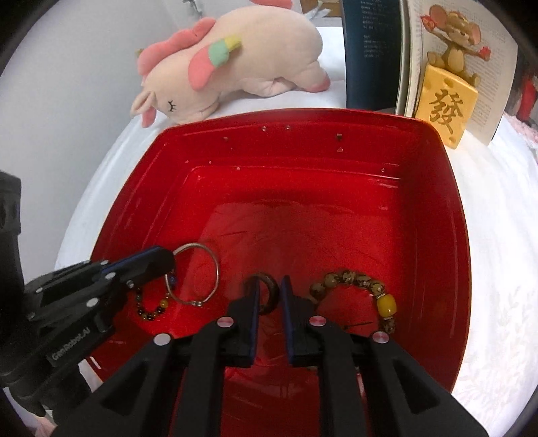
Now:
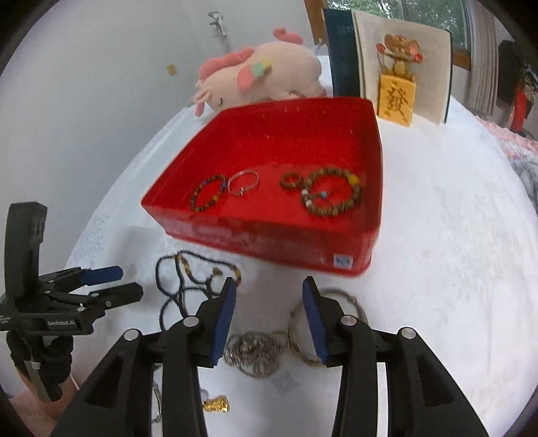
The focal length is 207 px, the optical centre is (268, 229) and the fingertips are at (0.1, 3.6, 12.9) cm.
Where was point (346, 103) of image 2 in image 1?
[381, 122]
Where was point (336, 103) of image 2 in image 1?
[361, 121]
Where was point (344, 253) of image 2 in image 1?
out of view
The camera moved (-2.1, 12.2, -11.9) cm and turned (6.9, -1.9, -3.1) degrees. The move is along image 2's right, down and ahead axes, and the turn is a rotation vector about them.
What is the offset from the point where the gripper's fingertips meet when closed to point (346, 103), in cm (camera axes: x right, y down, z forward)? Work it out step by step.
Same point in image 1: (381, 122)
Lens distortion: too large to triangulate
Depth by eye: about 23.7 cm
Right of the camera: about 11.0 cm
Down from the camera: about -17.8 cm
Offset = (right, down, depth) - fingertips = (11.0, -17.8, 23.7) - (0.1, 3.6, 12.9) = (10.9, -21.4, 10.8) cm
Would closing now pinch that exact spot? no
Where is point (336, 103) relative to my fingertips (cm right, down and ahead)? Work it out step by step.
Same point in image 1: (361, 121)
Lens distortion: too large to triangulate
Depth by eye: about 24.4 cm
Right of the camera: about 9.7 cm
Down from the camera: about -18.0 cm
Offset = (right, down, depth) - fingertips = (9.7, -18.0, 24.4) - (0.1, 3.6, 12.9) = (9.6, -21.6, 11.5) cm
Would closing now pinch that exact spot? no
